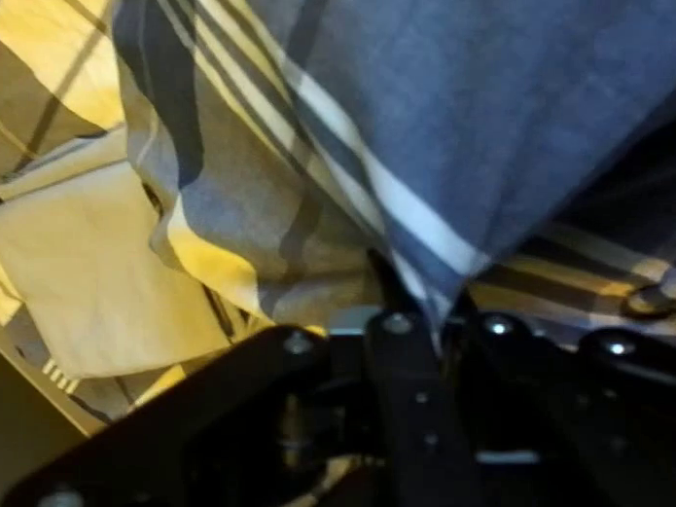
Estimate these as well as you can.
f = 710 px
Q: Please report the distance between the lens and the spot at pixel <374, 19>. Round it.
A: about 6 inches
Q: Looking at this photo, what's the depth of the spot at pixel <428, 417>? Round it.
A: about 4 inches
Q: Estimate how far from the lens the spot at pixel <454, 483> is. Round it.
A: about 3 inches
Q: which is nearer, the spot at pixel <44, 490> or the spot at pixel <427, 283>
A: the spot at pixel <44, 490>
Q: How far from the spot at pixel <427, 283> is the spot at pixel <454, 483>? Round it.
A: about 3 inches
